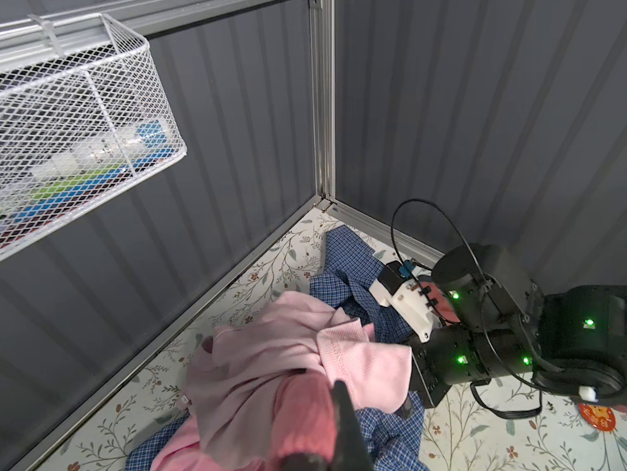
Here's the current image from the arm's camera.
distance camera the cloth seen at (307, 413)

Somewhere near 8.1 cm.

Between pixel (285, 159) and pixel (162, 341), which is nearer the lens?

The closer one is pixel (162, 341).

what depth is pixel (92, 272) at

Roughly 46.4 cm from the viewpoint.

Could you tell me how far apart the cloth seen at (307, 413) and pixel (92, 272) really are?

49.2 cm or so.

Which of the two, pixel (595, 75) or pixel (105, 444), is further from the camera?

Farther: pixel (105, 444)

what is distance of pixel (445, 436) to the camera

Around 46.8 cm.

